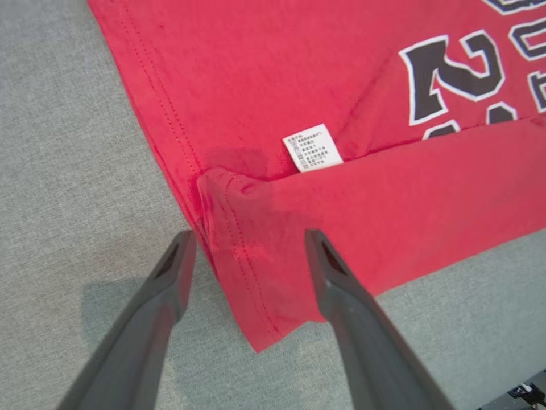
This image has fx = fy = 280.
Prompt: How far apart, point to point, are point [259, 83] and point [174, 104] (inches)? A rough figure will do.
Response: 2 in

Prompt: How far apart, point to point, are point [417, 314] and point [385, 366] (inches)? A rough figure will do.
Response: 6 in

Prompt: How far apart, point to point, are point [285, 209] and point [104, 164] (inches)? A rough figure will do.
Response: 4 in

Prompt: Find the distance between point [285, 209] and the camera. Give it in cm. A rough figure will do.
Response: 15 cm

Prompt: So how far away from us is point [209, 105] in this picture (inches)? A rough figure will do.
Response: 6 in

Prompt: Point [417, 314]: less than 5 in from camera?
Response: no

